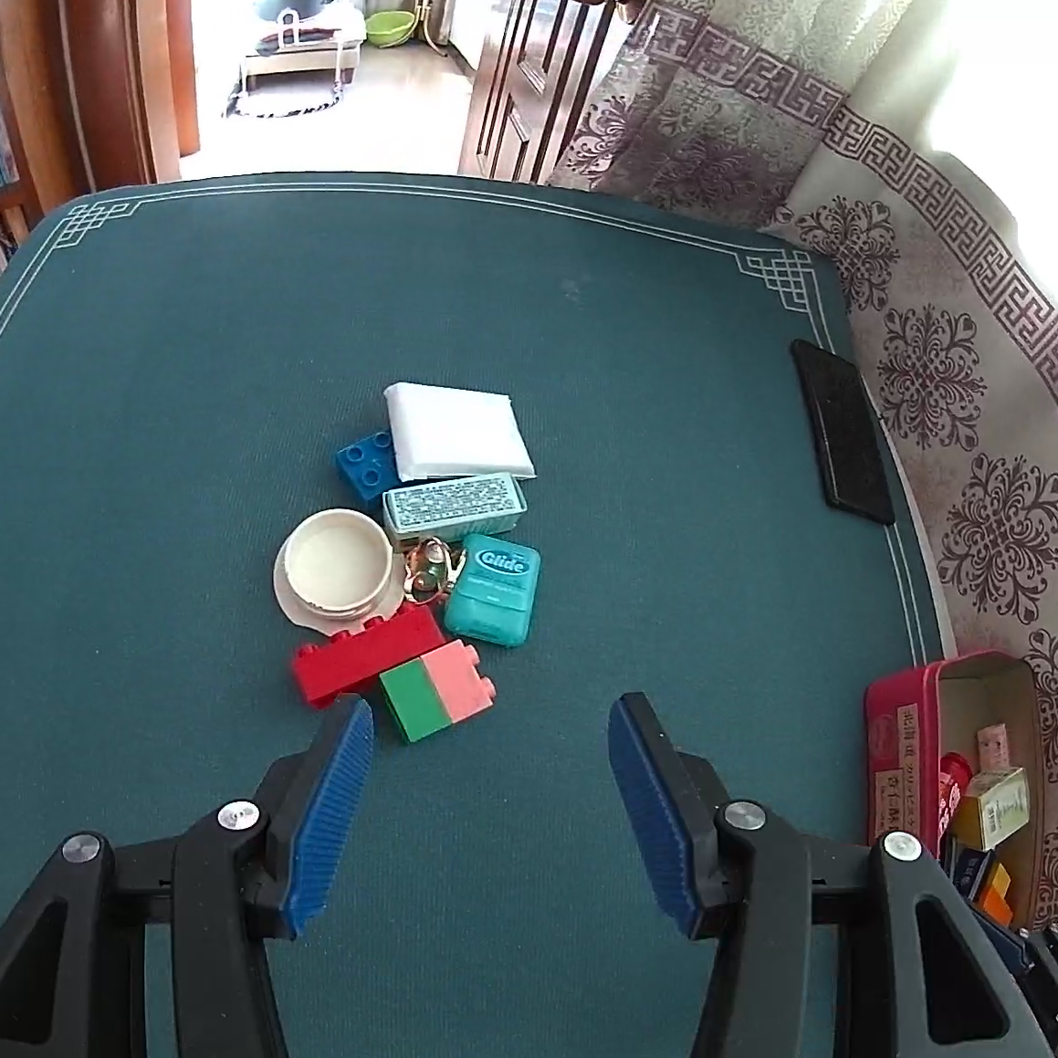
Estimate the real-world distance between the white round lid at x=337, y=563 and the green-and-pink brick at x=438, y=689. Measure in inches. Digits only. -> 2.9
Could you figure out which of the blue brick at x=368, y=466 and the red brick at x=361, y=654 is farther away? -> blue brick
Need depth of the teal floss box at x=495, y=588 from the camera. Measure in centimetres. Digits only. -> 26.1
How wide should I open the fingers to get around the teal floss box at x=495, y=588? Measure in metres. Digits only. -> 0.039
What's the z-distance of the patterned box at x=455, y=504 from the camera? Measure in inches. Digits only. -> 10.4
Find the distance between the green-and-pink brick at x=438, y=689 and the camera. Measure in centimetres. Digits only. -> 22.5
